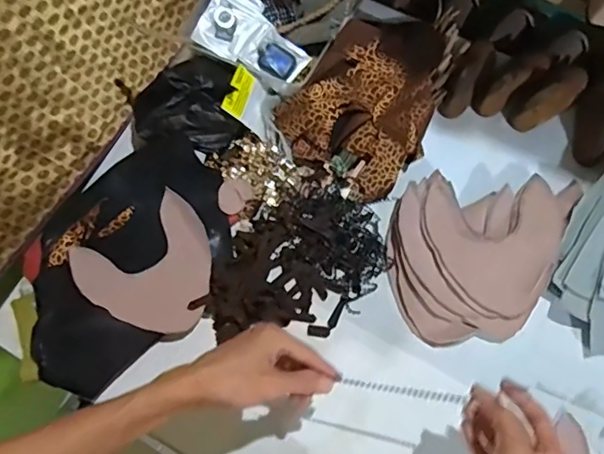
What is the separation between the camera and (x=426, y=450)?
2.072 ft

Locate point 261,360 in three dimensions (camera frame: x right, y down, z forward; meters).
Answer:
(-0.038, 0.123, 0.498)

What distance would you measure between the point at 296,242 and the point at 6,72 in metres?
0.408

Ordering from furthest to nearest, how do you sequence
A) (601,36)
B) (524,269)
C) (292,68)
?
(601,36) → (292,68) → (524,269)

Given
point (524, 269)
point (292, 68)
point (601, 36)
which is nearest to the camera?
point (524, 269)

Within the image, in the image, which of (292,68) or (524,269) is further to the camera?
(292,68)

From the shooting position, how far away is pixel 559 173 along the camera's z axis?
736mm

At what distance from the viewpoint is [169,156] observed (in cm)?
68.8

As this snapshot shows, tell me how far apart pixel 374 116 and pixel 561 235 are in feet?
0.916

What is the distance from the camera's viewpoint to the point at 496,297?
661mm

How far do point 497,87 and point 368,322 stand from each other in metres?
0.366

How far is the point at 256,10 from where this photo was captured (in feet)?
2.437

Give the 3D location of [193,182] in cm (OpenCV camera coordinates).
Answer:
(-14.4, -5.9, 69.9)

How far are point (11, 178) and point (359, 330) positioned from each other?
517mm

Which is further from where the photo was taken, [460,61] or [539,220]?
[460,61]

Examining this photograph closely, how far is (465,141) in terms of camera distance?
2.484ft

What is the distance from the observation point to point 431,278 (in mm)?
673

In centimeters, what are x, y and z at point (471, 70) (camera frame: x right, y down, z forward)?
(23.9, -22.1, 74.5)

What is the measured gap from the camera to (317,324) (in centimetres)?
67.3

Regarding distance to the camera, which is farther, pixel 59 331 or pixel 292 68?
pixel 292 68

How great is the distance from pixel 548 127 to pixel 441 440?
44.9 centimetres

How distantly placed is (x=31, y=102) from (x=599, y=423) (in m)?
0.806

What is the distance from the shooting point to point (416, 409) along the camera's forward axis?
64.4 centimetres
